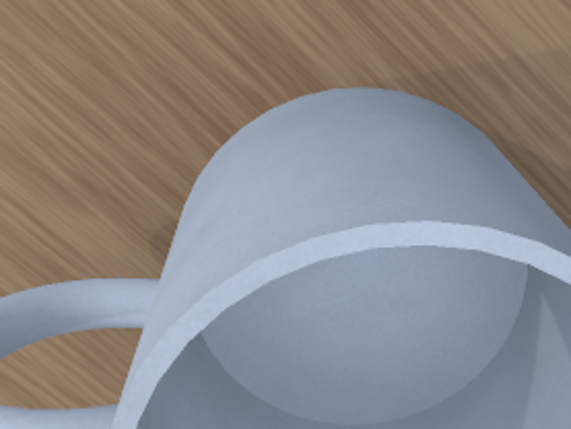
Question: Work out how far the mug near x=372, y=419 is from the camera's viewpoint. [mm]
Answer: about 212 mm

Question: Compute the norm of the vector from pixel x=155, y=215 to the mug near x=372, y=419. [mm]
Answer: about 67 mm

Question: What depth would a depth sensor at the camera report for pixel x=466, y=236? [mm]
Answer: about 110 mm

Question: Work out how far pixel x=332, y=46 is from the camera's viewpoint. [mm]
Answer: about 190 mm

